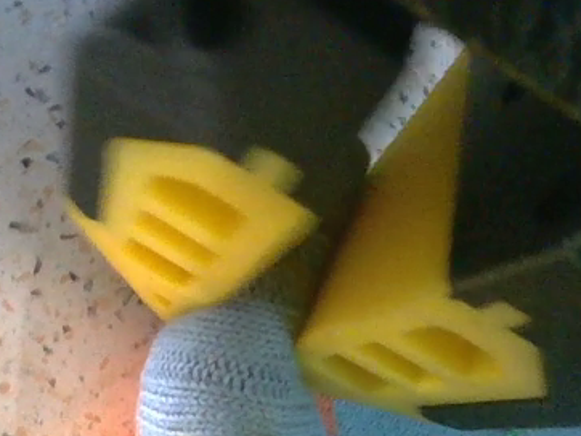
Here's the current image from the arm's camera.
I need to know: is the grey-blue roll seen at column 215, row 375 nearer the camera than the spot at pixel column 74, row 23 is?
yes
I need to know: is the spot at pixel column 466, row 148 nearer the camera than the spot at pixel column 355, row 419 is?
yes
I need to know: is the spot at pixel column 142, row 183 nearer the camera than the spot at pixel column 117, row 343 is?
yes
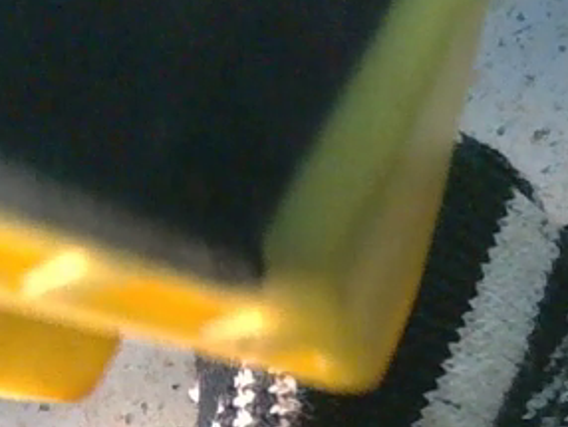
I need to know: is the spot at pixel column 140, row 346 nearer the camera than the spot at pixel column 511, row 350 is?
no
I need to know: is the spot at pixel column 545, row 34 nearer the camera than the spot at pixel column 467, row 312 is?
no
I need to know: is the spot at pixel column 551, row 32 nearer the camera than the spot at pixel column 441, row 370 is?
no
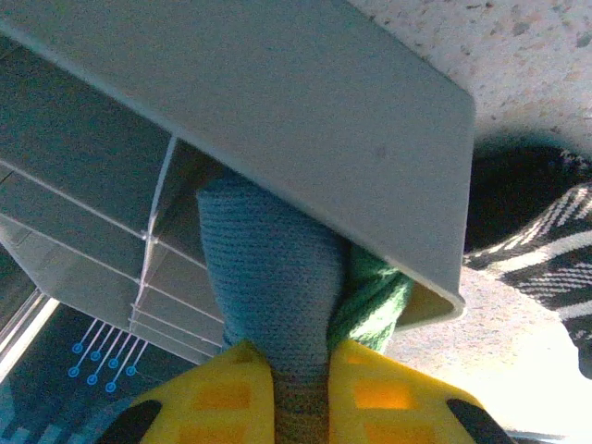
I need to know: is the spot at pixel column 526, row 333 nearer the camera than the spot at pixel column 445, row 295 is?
no
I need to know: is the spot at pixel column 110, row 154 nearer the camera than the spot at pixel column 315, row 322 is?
no
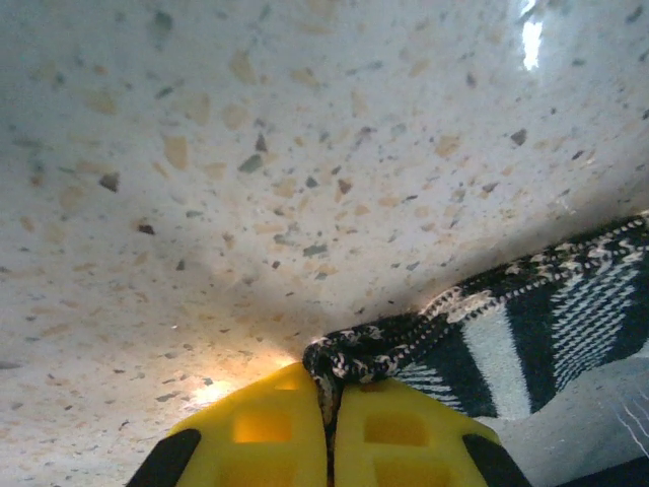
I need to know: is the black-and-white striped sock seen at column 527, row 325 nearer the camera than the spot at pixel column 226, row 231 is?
no
